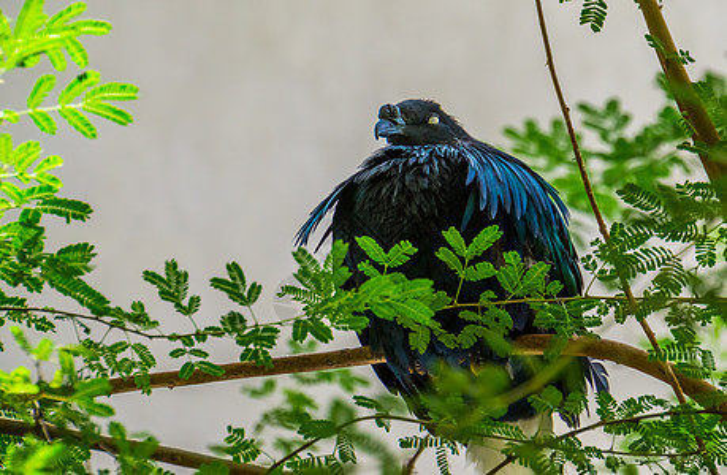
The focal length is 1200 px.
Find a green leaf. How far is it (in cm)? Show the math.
Position in the image: (65, 208)
Endpoints: (37, 205), (91, 211)
Apparent span = √((91 − 37)² + (211 − 205)²) = 54 px
Physical span ≈ 3.7 cm
Depth = focal length × physical span ÷ apparent span = 1200 × 3.7 ÷ 54 = 82.2 cm
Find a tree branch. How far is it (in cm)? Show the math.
Position in the image: (255, 369)
Endpoints: (113, 388), (382, 357)
Apparent span = √((382 − 113)² + (388 − 357)²) = 271 px
Physical span ≈ 22.5 cm
Depth = focal length × physical span ÷ apparent span = 1200 × 22.5 ÷ 271 = 99.6 cm
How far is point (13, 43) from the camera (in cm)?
73.0
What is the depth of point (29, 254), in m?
0.80
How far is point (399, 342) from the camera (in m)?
1.12
